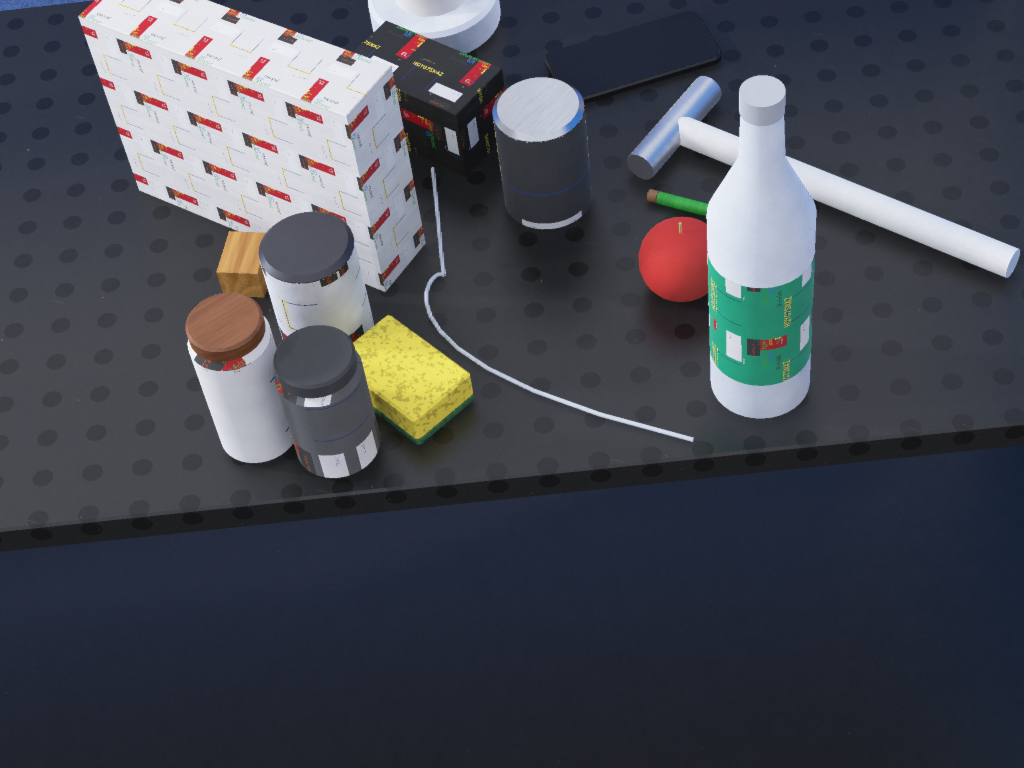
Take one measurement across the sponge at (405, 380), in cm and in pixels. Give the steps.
Physical span ≈ 6.8 cm
Opposite edges: (379, 415), (432, 346)
Span in the image = √((432 − 379)² + (415 − 346)²) = 87 px
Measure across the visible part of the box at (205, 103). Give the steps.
Physical span ≈ 28.4 cm
Opposite edges: (92, 56), (415, 190)
Span in the image = √((415 − 92)² + (190 − 56)²) = 350 px
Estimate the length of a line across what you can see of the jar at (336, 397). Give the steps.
Physical span ≈ 6.3 cm
Opposite edges: (285, 413), (368, 388)
Span in the image = √((368 − 285)² + (413 − 388)²) = 87 px
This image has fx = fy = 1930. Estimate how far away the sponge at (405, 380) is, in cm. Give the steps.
Distance = focal length × physical span / span in the image = 1930 × 6.8 / 87 = 150.9 cm
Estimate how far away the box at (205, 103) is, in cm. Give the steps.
Distance = focal length × physical span / span in the image = 1930 × 28.4 / 350 = 156.6 cm
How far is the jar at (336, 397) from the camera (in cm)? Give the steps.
Distance = focal length × physical span / span in the image = 1930 × 6.3 / 87 = 139.8 cm
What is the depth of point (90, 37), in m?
1.55
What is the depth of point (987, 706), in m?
2.04
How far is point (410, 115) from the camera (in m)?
1.64
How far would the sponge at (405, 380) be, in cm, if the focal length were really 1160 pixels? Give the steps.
Distance = focal length × physical span / span in the image = 1160 × 6.8 / 87 = 90.7 cm
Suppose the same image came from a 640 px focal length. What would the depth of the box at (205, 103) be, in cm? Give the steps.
Distance = focal length × physical span / span in the image = 640 × 28.4 / 350 = 51.9 cm
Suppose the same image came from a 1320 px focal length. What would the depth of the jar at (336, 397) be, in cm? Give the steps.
Distance = focal length × physical span / span in the image = 1320 × 6.3 / 87 = 95.6 cm
